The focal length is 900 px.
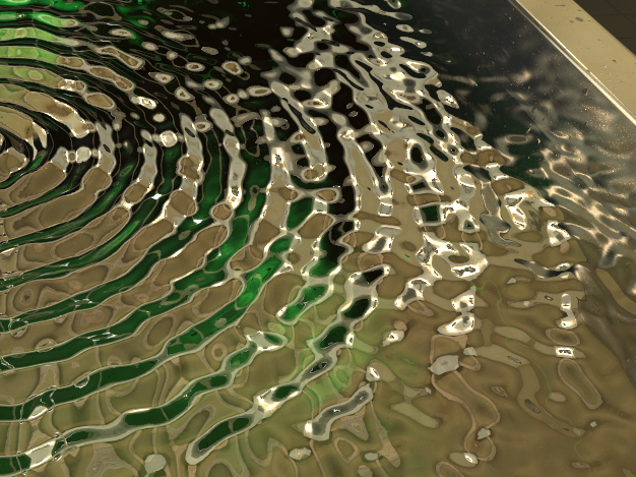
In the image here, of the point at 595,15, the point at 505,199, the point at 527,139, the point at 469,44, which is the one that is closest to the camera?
the point at 505,199

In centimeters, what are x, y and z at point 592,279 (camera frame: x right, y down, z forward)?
(29, 4, 97)

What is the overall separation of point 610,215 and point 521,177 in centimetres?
11

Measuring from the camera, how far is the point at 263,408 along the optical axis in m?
0.78

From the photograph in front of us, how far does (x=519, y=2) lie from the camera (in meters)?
1.21

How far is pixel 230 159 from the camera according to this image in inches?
40.9

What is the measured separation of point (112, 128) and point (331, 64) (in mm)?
338

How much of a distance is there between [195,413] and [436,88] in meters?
0.64

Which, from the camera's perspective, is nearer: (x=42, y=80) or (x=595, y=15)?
(x=42, y=80)

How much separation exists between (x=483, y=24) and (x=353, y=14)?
0.66 feet

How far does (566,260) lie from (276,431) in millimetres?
401

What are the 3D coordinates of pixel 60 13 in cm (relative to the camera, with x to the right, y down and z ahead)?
(-36, -32, 125)

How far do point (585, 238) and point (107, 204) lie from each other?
526mm

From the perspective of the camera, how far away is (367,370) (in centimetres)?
82

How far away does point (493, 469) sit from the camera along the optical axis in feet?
2.51

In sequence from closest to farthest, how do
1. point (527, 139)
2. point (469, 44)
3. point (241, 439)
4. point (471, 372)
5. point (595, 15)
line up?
point (241, 439)
point (471, 372)
point (527, 139)
point (469, 44)
point (595, 15)

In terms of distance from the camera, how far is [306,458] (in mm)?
749

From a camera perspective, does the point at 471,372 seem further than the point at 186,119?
No

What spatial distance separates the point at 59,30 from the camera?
122cm

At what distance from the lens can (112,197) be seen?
3.14 ft

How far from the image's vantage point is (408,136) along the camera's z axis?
3.70 ft

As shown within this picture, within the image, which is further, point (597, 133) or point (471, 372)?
point (597, 133)

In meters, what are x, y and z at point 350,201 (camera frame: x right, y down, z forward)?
(0.04, -0.04, 1.01)
